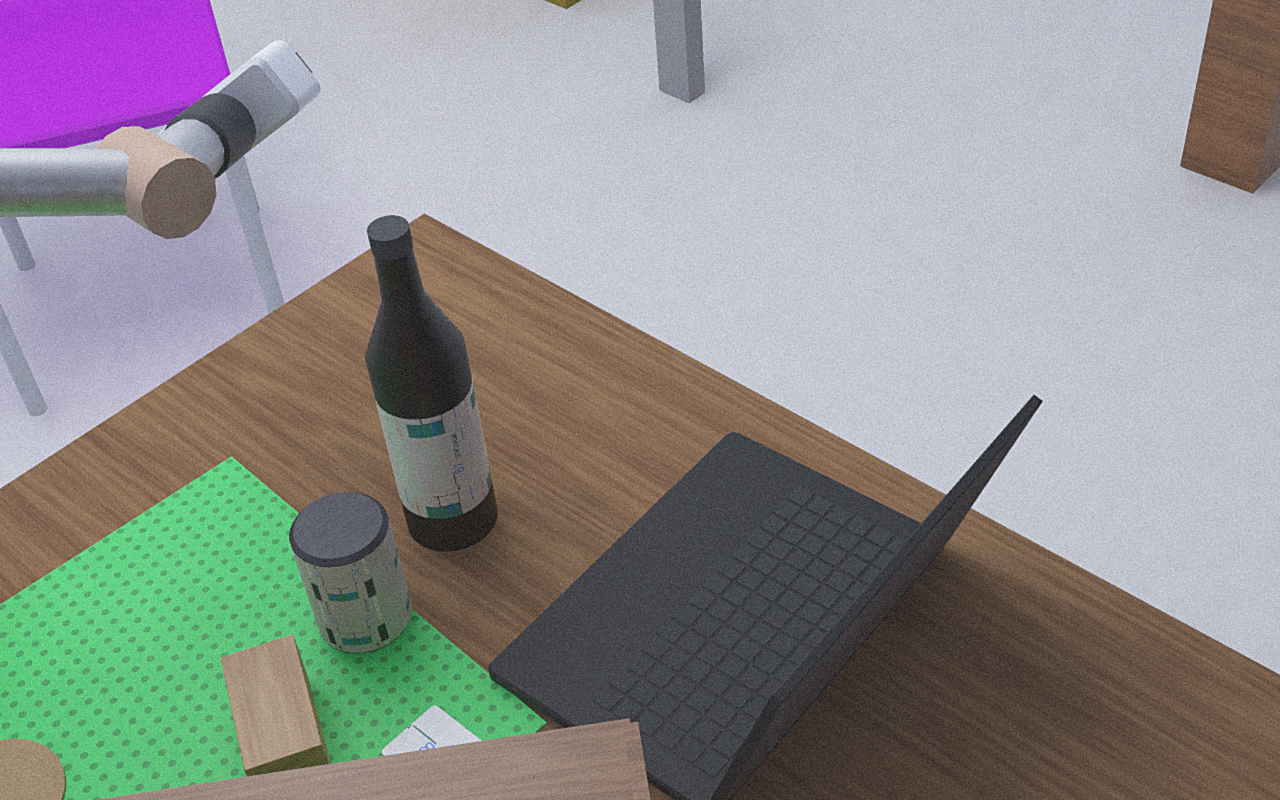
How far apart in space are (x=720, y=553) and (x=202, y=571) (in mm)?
424

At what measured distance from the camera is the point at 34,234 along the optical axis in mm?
2701

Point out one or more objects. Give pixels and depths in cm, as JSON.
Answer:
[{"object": "laptop", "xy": [730, 609], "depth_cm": 120.0}, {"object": "can", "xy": [351, 571], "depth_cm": 114.3}]

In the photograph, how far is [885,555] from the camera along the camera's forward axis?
48.36 inches

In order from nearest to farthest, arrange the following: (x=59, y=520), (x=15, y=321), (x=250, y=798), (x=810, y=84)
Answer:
(x=250, y=798) → (x=59, y=520) → (x=15, y=321) → (x=810, y=84)

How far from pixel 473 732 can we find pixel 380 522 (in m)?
0.168

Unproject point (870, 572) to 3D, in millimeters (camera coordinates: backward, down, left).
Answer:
(-1217, 134, -179)

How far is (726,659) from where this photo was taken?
3.824ft

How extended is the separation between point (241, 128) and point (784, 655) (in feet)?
1.836

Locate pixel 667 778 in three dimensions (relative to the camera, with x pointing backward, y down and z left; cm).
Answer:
(-109.6, 26.4, -1.9)

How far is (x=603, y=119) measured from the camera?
9.310ft

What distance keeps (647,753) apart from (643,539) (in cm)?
20.3

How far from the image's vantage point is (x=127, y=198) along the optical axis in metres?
1.052

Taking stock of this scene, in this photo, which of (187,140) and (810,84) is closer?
(187,140)

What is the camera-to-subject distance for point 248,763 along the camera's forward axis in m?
1.078

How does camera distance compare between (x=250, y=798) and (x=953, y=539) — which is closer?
(x=250, y=798)

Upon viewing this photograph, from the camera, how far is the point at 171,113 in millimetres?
2107

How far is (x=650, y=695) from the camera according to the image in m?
1.147
